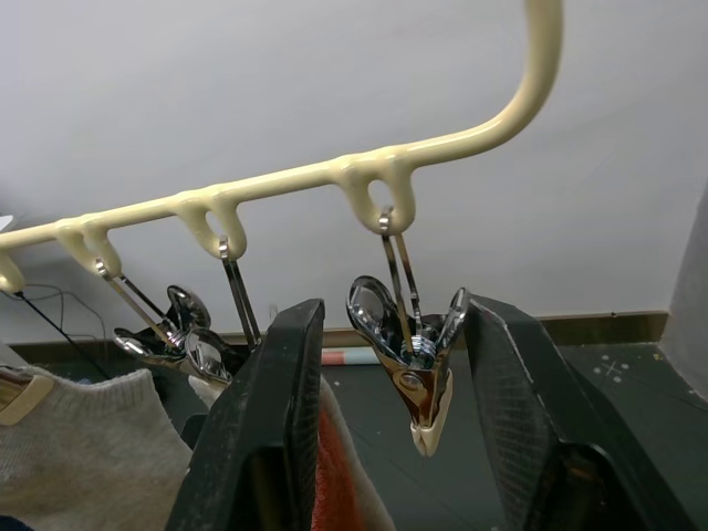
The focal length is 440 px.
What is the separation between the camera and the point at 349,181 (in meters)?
0.118

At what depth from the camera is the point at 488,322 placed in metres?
0.087

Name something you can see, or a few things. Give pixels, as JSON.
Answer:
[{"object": "end clip", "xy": [412, 365]}]

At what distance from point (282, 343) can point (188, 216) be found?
7.6cm

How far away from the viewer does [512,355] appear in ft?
0.241

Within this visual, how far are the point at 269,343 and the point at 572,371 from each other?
0.051m

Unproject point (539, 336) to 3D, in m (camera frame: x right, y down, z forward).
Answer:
(0.033, 0.013, 0.076)

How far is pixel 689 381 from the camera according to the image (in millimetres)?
879

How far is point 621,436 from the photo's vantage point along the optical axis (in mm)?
60

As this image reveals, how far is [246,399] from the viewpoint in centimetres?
6.6

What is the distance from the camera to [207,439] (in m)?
0.062

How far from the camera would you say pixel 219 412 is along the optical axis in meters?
0.066

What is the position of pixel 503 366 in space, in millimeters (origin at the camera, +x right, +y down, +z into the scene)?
(27, 19, 77)
